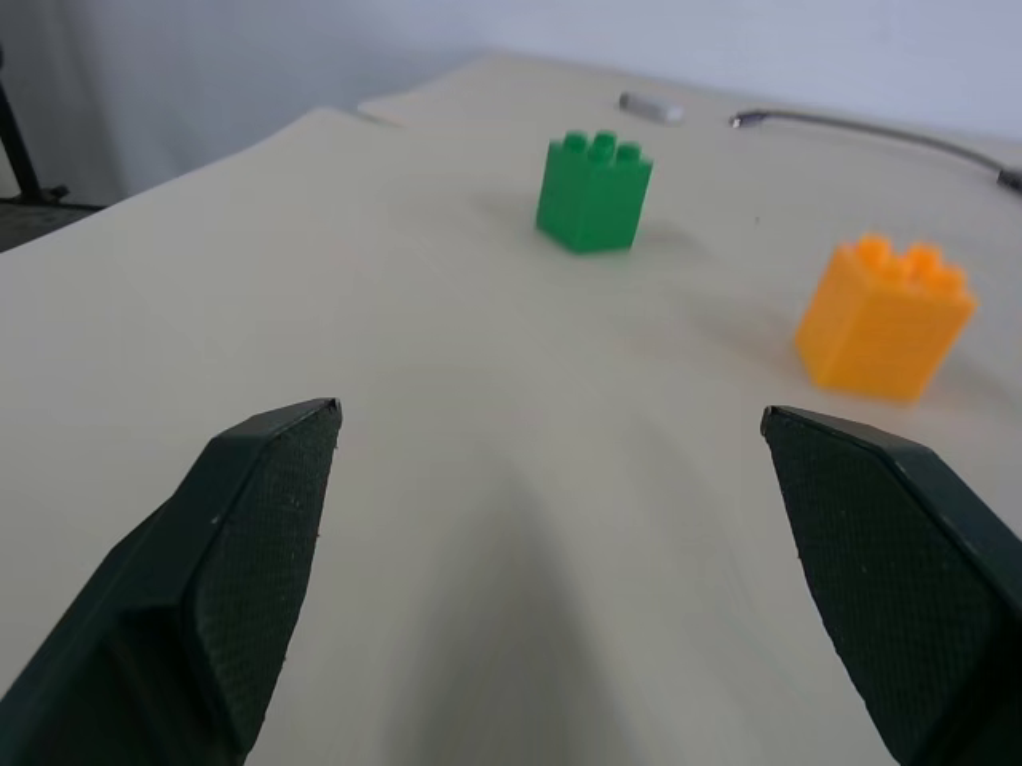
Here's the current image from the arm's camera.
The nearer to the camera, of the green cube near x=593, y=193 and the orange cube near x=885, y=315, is the orange cube.
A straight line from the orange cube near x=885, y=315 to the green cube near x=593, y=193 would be 123 mm long.
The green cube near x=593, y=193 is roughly 46 mm across.
